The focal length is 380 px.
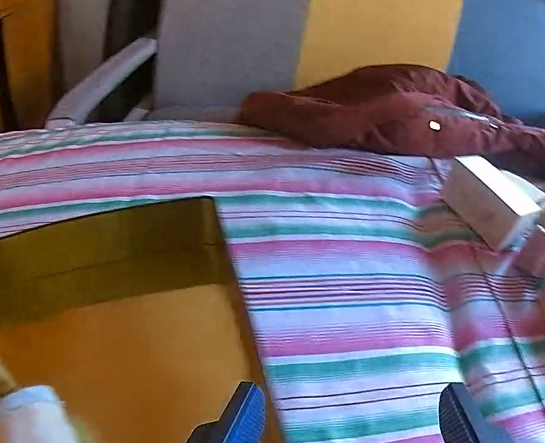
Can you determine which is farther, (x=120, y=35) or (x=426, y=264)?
(x=120, y=35)

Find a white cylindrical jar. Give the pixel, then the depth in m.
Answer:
(40,438), 0.152 m

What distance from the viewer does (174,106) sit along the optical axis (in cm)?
97.5

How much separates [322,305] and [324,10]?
80.4cm

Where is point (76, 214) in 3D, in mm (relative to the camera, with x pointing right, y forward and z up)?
(-198, 349, 15)

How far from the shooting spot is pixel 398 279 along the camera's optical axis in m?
0.300

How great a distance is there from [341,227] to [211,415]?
20.1 cm

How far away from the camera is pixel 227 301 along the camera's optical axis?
27.9 cm

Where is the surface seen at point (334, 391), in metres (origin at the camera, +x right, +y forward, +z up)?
(0.037, 0.225, -0.108)

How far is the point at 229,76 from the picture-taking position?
3.045ft

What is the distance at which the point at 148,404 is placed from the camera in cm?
21.5

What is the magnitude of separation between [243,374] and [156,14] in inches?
39.46

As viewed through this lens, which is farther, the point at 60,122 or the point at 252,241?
the point at 60,122

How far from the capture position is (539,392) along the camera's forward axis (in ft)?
0.711

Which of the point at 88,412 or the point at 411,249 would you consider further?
the point at 411,249

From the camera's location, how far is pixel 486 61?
2.760 ft

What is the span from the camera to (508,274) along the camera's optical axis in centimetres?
31.6

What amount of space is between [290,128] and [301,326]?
0.839 ft
